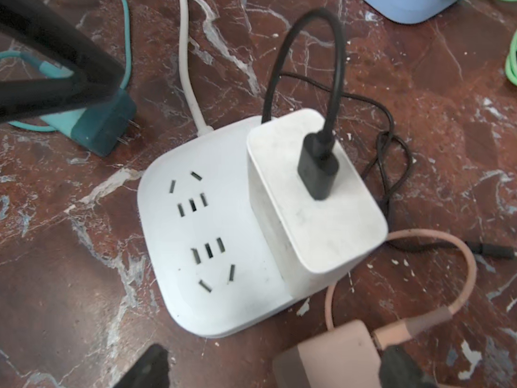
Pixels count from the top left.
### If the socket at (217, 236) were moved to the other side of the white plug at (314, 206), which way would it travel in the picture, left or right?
right

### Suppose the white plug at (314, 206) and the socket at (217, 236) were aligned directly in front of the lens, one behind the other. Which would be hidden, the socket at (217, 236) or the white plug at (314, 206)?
the socket

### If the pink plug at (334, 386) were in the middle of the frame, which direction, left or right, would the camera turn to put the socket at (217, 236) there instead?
left

